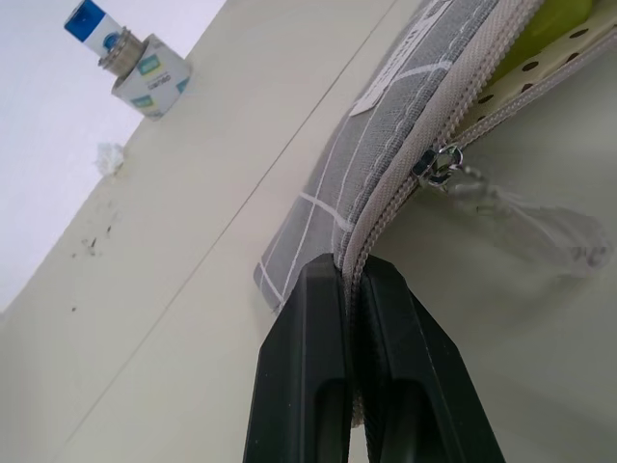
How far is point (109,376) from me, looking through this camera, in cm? 27.6cm
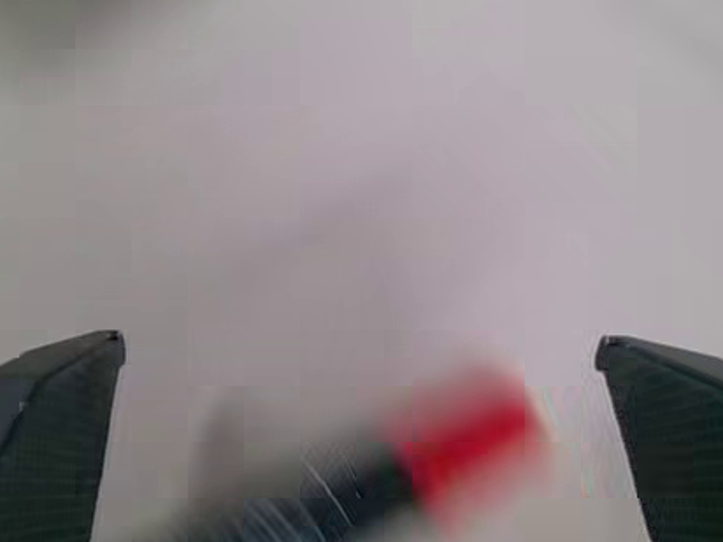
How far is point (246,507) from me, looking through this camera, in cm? 11.4cm
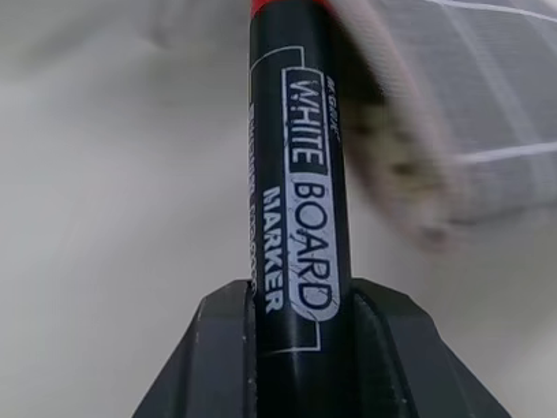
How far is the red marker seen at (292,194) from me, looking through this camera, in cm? 9.3cm
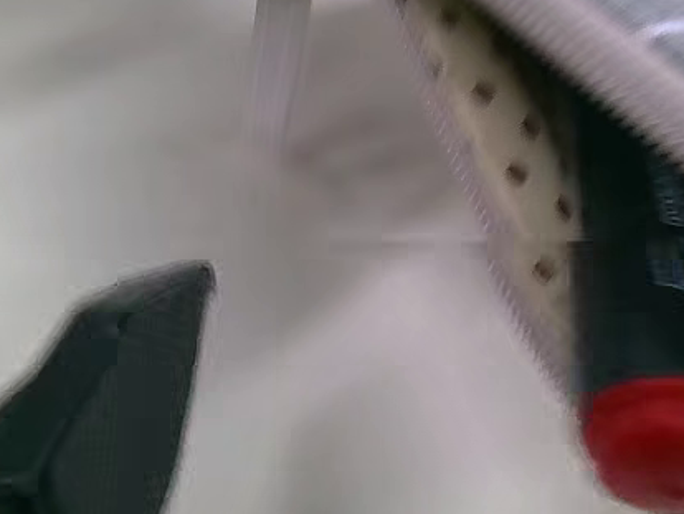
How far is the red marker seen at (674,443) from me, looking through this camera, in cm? 6.4cm
